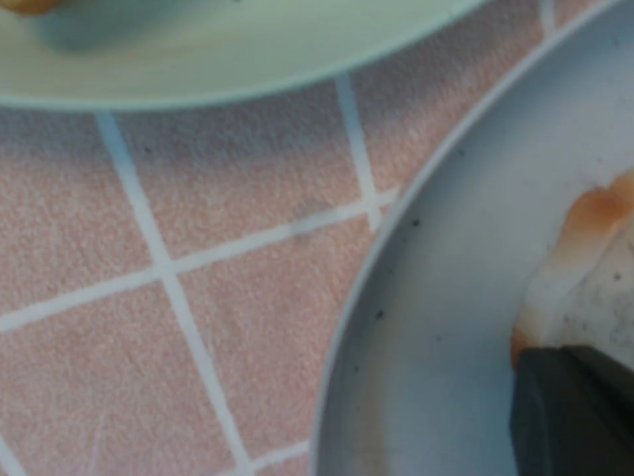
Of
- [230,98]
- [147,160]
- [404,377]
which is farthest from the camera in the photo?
[404,377]

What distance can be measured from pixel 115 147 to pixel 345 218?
0.044 meters

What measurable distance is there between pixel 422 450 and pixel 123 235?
0.255 ft

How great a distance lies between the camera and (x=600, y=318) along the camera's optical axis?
122mm

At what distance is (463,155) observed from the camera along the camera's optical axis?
115mm

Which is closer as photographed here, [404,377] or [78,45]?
[78,45]

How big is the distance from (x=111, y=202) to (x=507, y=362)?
0.282 feet

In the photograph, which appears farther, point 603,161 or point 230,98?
point 603,161

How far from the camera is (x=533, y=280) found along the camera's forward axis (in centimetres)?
12.2

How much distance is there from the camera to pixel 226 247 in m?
0.113

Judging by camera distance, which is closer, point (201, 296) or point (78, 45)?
point (78, 45)

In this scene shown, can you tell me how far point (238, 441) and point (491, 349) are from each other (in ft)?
0.187

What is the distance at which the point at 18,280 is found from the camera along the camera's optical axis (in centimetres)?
10.5

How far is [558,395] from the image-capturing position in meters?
0.091

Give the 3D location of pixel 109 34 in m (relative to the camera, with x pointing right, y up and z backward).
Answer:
(-0.030, 0.029, -0.088)

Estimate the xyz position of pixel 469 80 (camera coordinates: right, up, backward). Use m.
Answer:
(0.029, 0.030, -0.116)

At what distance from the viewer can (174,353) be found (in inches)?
4.60

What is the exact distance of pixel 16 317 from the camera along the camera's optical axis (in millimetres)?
106

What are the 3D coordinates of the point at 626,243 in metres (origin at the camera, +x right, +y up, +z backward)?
(0.062, -0.001, -0.120)

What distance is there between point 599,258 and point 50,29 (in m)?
0.106

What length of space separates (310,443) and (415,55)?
3.29 inches

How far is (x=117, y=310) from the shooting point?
0.364ft

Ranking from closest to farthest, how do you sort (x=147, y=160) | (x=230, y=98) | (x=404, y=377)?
(x=230, y=98)
(x=147, y=160)
(x=404, y=377)
